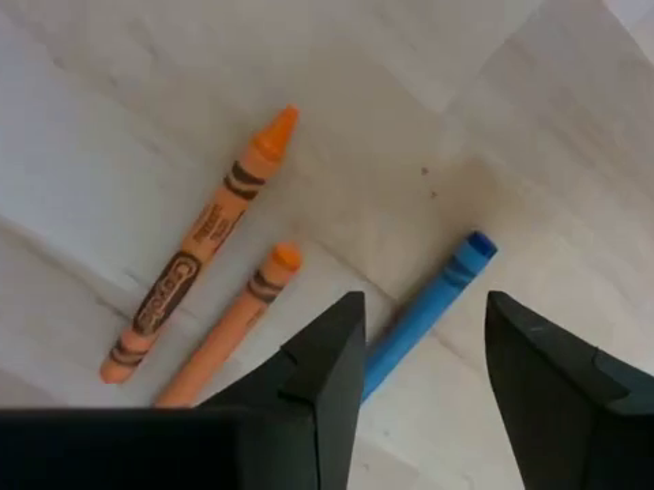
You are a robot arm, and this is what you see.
Measuring distance in pixels from the image's bottom edge, which of the blue crayon seen at <474, 252> or the orange crayon seen at <256, 164> is closer?
Answer: the blue crayon
Looking at a see-through print of this image from behind, is the orange crayon seen at <256, 164> to the right or left of the blue crayon seen at <474, 252>?
Answer: right
From the camera's view, which side of the blue crayon seen at <474, 252> should you push, right or left, to slide it toward the orange crayon seen at <256, 164>?
Answer: right
If the photo is trimmed a little at a time from the bottom, which of the blue crayon seen at <474, 252> or the orange crayon seen at <256, 164> gets cut off first?
Answer: the blue crayon
